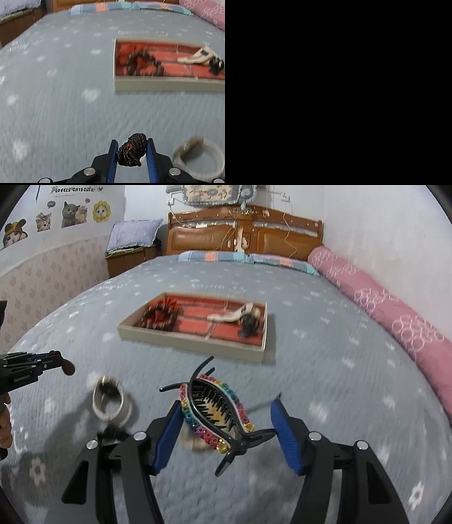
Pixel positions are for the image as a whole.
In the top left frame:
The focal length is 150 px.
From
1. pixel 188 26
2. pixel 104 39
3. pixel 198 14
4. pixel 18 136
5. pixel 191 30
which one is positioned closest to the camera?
pixel 18 136

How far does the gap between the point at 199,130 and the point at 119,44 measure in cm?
35.7

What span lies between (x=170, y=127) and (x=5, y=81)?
46.8cm

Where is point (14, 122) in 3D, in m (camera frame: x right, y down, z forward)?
(-0.198, 0.054, 0.244)

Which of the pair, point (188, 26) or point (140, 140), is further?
point (188, 26)

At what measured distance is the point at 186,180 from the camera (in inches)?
2.18

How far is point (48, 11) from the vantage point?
1.58 m

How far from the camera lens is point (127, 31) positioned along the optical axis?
2.155 ft

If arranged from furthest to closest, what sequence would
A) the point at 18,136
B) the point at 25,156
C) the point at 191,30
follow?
the point at 191,30 → the point at 18,136 → the point at 25,156

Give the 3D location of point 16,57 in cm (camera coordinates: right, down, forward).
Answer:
(-41.0, -15.5, 52.4)

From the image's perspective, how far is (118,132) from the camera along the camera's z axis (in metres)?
0.22

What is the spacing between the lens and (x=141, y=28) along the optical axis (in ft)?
2.30

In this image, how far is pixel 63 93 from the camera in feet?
1.00

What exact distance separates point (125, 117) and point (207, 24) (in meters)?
1.25

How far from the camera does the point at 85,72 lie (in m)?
0.37

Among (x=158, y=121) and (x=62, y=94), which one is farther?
(x=62, y=94)

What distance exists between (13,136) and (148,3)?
5.319 feet

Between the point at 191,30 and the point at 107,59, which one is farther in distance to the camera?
the point at 191,30

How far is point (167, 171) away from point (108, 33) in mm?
654

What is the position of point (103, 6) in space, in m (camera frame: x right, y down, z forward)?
(-0.110, -0.826, 1.271)

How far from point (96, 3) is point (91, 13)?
232mm

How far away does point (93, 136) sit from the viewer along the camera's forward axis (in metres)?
0.22

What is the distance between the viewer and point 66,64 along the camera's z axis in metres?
0.41
